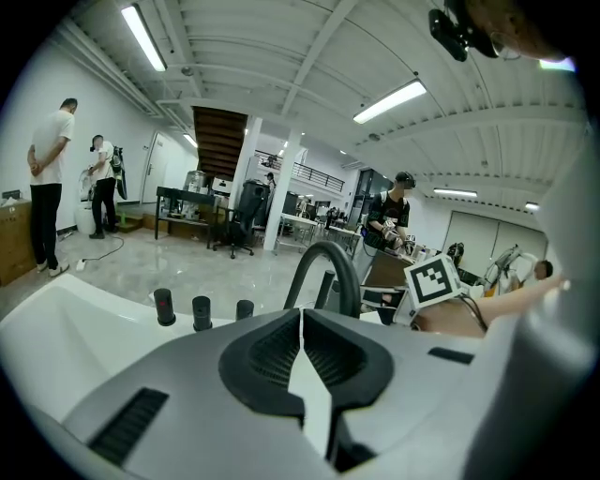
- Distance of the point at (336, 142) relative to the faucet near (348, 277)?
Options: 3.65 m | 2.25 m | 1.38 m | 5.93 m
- 3.65 m
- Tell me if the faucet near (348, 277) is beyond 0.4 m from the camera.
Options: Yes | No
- No
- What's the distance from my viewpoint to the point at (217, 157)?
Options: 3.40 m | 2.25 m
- 3.40 m
